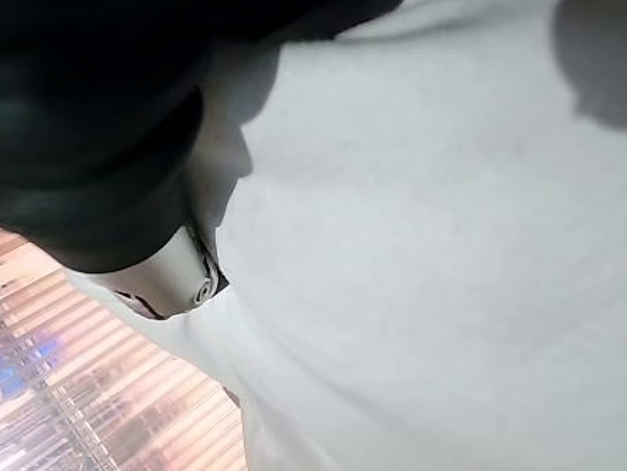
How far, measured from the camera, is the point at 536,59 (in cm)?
6.6

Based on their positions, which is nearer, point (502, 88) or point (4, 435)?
point (502, 88)

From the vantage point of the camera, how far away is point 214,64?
7.6 cm

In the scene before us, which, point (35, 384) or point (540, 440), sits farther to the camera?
point (35, 384)

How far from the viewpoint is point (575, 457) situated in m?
0.08

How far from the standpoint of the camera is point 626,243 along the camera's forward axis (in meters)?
0.07

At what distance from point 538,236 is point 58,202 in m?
0.07

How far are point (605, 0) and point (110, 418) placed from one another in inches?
42.00

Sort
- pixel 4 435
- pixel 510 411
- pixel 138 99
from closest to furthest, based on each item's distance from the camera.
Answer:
pixel 138 99, pixel 510 411, pixel 4 435

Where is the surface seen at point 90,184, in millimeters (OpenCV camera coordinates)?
(-34, -8, 66)

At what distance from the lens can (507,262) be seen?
0.245ft

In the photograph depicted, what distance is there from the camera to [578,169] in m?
0.07

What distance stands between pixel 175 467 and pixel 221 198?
3.513ft

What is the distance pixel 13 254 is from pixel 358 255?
106.6 cm

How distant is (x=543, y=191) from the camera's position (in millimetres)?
70

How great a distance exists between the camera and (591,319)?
0.07 metres

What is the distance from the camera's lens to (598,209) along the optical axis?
0.07 meters

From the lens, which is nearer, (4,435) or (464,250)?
(464,250)

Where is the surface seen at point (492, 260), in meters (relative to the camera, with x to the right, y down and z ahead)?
(0.028, 0.004, 0.075)

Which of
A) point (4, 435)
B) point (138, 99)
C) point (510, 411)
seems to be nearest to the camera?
point (138, 99)

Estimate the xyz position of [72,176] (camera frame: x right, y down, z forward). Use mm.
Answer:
(-36, -9, 64)

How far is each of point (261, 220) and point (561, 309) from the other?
0.05m

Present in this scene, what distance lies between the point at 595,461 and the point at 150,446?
1.05 meters
